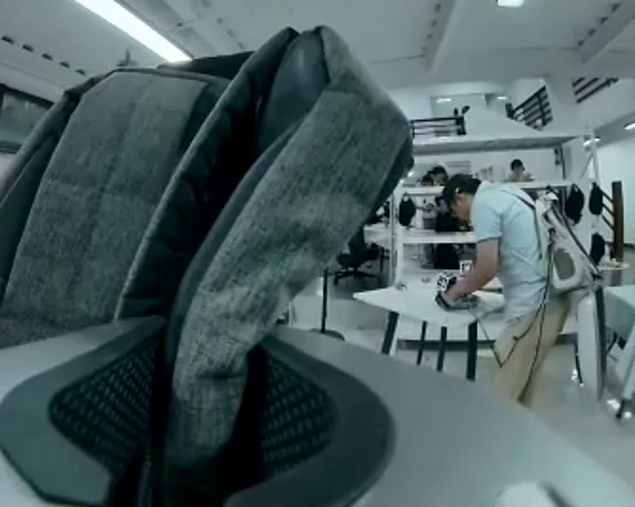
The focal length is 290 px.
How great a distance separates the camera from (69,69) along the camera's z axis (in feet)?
6.237

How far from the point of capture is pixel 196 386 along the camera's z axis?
0.274 ft

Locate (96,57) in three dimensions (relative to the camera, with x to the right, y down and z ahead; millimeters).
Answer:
(-2157, -1995, 1874)

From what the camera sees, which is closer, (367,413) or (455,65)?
(367,413)

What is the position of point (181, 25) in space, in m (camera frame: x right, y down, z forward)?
(-0.979, -1.859, 1.680)

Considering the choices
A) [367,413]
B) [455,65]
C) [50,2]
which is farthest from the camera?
[455,65]

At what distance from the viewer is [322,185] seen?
0.088 m

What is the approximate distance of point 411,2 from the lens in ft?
6.319

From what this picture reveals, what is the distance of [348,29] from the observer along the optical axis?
89.22 inches

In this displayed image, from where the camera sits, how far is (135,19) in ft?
3.900

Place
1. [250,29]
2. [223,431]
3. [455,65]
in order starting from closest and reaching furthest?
[223,431]
[250,29]
[455,65]

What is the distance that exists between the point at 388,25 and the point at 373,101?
300.0cm

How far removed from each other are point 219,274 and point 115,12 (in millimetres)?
2099

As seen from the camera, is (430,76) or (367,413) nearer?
(367,413)

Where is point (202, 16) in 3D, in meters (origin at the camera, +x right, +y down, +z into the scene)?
(-0.765, -1.858, 1.637)

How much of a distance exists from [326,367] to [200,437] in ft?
0.165

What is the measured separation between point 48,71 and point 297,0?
2685mm

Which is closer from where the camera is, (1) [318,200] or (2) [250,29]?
(1) [318,200]

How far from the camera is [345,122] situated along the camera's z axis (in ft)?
0.301

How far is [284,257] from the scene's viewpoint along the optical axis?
8.5 centimetres

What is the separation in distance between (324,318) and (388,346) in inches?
47.82

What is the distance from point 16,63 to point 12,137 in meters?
0.828

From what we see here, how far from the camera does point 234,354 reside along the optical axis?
0.083m
